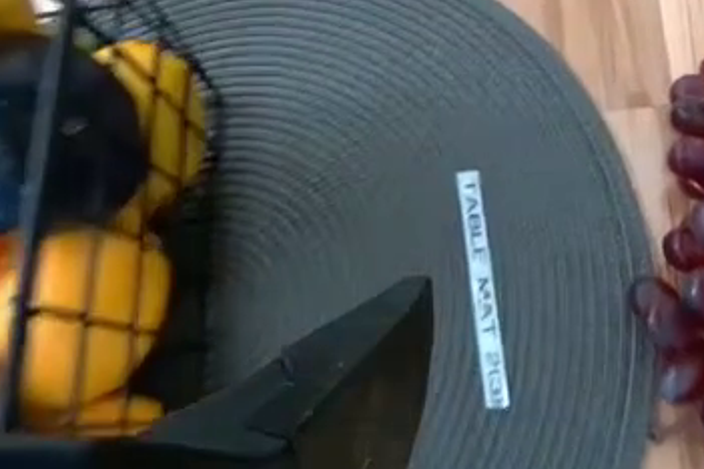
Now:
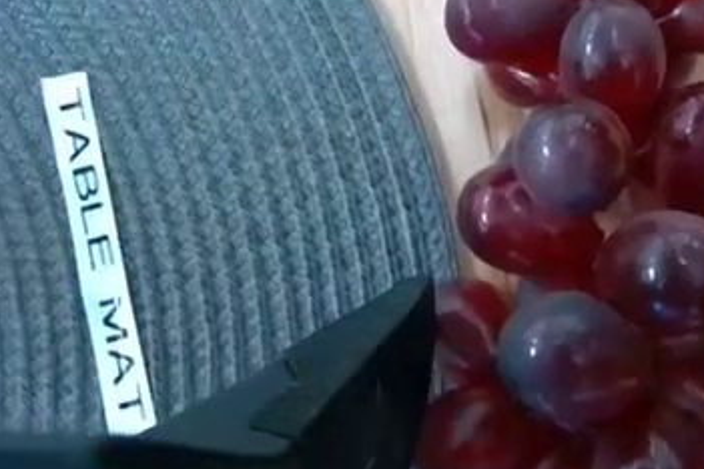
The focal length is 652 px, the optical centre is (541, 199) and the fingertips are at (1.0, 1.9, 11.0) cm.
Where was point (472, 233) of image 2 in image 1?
[669, 252]
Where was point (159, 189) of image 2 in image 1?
[510, 228]
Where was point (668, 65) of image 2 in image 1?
out of view
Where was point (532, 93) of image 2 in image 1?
[700, 192]
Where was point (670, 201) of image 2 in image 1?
out of view
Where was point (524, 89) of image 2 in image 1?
[696, 190]
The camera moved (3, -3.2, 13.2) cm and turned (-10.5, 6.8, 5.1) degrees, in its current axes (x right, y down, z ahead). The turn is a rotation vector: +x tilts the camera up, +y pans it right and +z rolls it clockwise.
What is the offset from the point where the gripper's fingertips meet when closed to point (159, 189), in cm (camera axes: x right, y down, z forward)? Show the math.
In image 1: (510, 228)
Lens distortion: small
Without the rotation = (510, 228) rotated by (10.5, -6.8, -5.1) degrees = (428, 114)
Shift in x = 428 − 159 = 269 px
Pixels from centre = 428 − 541 = -113 px
Depth = (focal length × move right − pixels from centre × move ahead) / shift = (652 × 3 − (-113) × 13.2) / 269 = (1956 − (-1491.6)) / 269 = 3447.6 / 269 = 12.8 cm
Right of the camera = (x − centre x) × depth / focal length = (159 − 541) × 12.8 / 652 = -7.5 cm
Down from the camera = (y − centre y) × depth / focal length = (189 − 199) × 12.8 / 652 = -0.2 cm
From the fingertips = (right, down, depth) − fingertips = (-7.5, -0.2, 12.8) − (1.0, 1.9, 11.0) = (-8.5, -2.1, 1.8) cm
Would closing now pinch that exact spot? no
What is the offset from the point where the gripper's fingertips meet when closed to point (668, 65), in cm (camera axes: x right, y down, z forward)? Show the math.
In image 1: out of view, so can't triangulate
Estimated depth ≈ 11.2 cm
Right of the camera = (x − centre x) × depth / focal length = (668 − 541) × 11.2 / 652 = 2.2 cm
Down from the camera = (y − centre y) × depth / focal length = (65 − 199) × 11.2 / 652 = -2.3 cm
From the fingertips = (right, down, depth) − fingertips = (2.2, -2.3, 11.2) − (1.0, 1.9, 11.0) = (1.2, -4.2, 0.2) cm
Would closing now pinch that exact spot? no
